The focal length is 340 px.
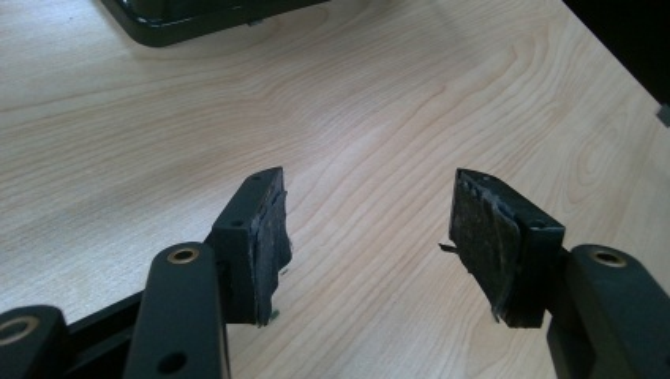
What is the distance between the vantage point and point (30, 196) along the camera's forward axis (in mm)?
126

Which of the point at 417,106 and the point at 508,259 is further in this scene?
the point at 417,106

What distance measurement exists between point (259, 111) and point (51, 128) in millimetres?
90

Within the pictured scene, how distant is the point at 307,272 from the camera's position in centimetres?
15.7

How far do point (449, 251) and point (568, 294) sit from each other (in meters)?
0.130

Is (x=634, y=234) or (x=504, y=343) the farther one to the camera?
(x=634, y=234)

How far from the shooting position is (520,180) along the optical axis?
9.85 inches

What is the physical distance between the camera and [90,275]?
12.4 cm

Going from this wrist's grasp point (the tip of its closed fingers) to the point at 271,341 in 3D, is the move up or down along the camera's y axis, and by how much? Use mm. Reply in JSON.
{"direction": "down", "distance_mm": 60}

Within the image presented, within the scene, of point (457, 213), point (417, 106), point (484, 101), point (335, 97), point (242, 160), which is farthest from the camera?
point (484, 101)

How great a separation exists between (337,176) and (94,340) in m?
0.137

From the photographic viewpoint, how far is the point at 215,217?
0.495 ft

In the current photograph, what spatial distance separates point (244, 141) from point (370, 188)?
0.237ft

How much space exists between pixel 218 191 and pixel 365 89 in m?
0.120

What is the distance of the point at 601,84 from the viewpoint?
0.386 meters

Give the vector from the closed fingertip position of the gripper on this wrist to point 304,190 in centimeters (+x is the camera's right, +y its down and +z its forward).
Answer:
(-2.6, -0.2, 6.3)

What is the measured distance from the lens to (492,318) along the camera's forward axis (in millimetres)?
188

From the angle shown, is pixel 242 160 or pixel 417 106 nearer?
pixel 242 160

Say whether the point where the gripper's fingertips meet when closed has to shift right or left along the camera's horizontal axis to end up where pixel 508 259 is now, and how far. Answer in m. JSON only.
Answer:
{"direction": "right", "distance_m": 0.029}

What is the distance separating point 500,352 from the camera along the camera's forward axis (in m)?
0.181

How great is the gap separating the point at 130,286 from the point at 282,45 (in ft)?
0.514

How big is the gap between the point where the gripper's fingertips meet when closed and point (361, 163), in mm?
87

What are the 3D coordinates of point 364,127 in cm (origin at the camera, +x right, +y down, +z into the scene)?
(1.8, -3.8, 21.0)

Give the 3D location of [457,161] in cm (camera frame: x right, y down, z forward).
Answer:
(8.2, -1.9, 23.1)

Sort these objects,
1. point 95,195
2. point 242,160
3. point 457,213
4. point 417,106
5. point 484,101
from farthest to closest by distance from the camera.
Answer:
point 484,101 > point 417,106 > point 242,160 > point 95,195 > point 457,213

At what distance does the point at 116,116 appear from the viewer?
151 mm

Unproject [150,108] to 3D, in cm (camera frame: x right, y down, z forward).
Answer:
(-8.6, -3.8, 16.0)
